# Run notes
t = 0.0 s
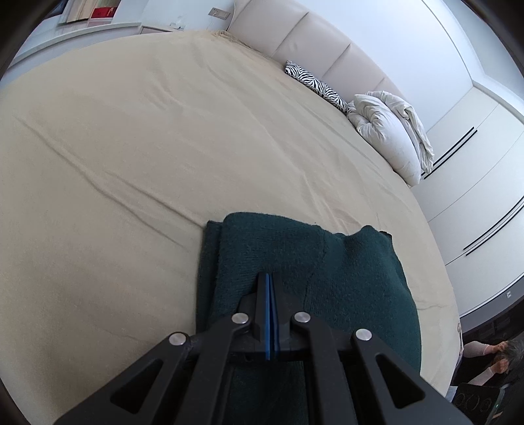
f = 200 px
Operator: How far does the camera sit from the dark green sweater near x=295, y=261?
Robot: 13.1 cm
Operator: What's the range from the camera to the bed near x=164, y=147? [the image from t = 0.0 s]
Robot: 16.5 cm
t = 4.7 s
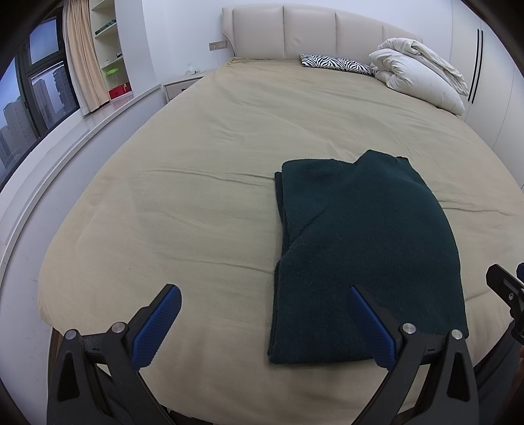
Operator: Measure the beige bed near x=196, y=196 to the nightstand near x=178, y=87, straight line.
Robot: 173.4 cm
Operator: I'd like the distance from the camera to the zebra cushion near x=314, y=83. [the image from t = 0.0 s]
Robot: 112.3 cm
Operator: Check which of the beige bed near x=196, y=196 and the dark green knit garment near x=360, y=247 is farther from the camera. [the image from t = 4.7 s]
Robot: the beige bed
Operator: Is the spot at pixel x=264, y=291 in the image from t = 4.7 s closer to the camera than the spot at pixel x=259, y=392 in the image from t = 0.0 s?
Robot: no
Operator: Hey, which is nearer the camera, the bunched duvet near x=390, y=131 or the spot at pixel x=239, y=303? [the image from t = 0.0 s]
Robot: the spot at pixel x=239, y=303
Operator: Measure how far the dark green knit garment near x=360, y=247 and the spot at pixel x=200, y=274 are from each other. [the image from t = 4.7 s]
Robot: 17.6 cm
